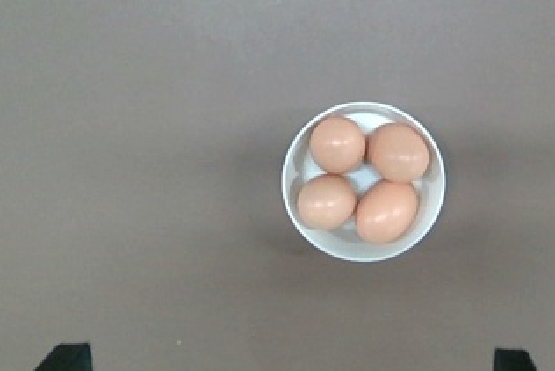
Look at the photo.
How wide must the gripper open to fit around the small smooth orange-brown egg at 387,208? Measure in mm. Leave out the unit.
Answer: 44
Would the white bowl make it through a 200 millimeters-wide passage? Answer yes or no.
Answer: Yes.
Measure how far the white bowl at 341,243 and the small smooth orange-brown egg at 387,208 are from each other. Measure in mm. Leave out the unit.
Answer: 45
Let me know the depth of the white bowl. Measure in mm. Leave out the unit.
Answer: 507
